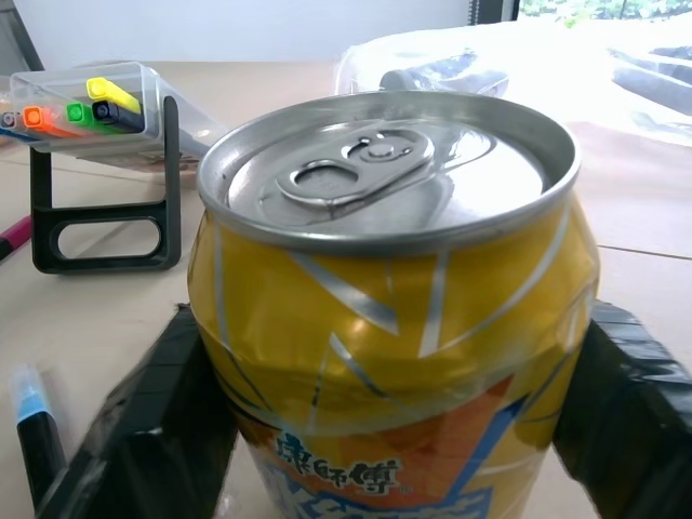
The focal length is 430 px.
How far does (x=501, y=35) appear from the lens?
1.083 ft

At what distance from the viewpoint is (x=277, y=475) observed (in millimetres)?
67

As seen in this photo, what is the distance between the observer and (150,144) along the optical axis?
21.3cm

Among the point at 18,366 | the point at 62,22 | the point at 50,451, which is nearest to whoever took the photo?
the point at 50,451

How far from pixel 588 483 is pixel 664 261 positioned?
0.16 meters

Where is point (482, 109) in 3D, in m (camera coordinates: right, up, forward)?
(0.024, 0.026, 0.072)

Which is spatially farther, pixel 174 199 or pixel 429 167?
pixel 174 199

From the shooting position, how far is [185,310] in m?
0.07

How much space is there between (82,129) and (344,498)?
0.21 meters

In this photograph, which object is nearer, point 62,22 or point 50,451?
point 50,451

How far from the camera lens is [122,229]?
0.25 metres

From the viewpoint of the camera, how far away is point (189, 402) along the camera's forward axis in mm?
61

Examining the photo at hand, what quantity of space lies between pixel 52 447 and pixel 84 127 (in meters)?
0.14

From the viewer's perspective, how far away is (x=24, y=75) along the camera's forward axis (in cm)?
20.2

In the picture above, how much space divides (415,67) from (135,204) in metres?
0.22

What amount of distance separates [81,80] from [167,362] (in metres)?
0.20

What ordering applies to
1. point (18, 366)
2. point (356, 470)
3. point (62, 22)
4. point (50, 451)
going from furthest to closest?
point (62, 22) → point (18, 366) → point (50, 451) → point (356, 470)

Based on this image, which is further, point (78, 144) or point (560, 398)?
point (78, 144)

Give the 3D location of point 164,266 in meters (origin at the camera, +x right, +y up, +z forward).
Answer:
(-0.090, -0.003, 0.216)

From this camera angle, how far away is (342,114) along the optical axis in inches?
3.16

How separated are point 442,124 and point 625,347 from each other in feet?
0.15

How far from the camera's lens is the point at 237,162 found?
0.07 metres

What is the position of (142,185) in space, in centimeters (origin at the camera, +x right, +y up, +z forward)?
(-14.0, 5.2, 29.6)
